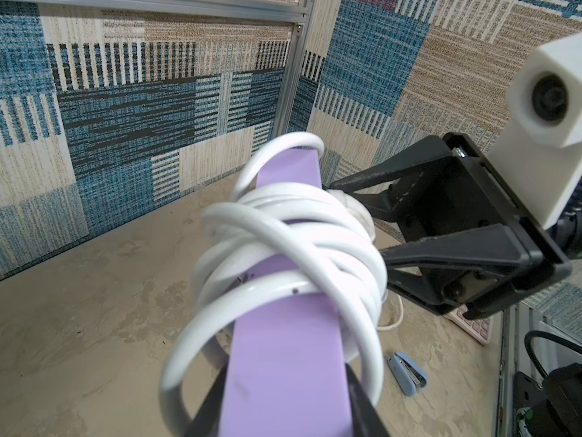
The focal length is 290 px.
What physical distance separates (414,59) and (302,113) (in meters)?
0.32

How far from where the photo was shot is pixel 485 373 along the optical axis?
54.7cm

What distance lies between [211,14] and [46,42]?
25.4 centimetres

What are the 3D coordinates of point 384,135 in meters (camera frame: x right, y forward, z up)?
(0.230, 0.731, 0.195)

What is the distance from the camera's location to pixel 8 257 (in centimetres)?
44.6

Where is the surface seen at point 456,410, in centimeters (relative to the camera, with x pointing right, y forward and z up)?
(26.4, 48.3, -28.6)

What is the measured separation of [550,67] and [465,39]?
569mm

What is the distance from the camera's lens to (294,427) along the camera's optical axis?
0.223 ft

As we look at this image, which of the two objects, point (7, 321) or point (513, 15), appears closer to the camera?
point (7, 321)

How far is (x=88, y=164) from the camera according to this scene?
1.590ft

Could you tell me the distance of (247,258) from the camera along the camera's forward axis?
90 millimetres

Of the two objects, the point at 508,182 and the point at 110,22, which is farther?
the point at 110,22

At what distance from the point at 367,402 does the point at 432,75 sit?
2.274 feet

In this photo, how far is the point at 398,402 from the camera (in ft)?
1.53

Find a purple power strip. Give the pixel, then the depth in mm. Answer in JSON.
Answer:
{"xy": [285, 364], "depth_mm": 78}

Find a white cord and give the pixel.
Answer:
[290,245]

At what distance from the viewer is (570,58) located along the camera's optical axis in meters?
0.12

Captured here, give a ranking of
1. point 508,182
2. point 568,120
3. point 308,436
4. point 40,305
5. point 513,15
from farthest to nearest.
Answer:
point 513,15
point 40,305
point 508,182
point 568,120
point 308,436

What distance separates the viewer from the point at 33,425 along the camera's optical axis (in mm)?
340
